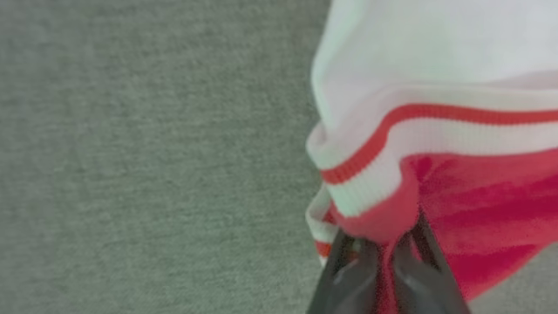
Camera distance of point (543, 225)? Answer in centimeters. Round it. The camera is 11 cm from point (543, 225).
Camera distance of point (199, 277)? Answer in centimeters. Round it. The camera is 14 cm from point (199, 277).
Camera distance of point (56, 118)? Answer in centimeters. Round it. The camera is 12 cm from point (56, 118).
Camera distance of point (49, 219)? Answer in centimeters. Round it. The camera is 14 cm from point (49, 219).
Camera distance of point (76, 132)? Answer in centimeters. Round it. The camera is 12 cm from point (76, 132).
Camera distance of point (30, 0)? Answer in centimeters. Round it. The camera is 11 cm from point (30, 0).
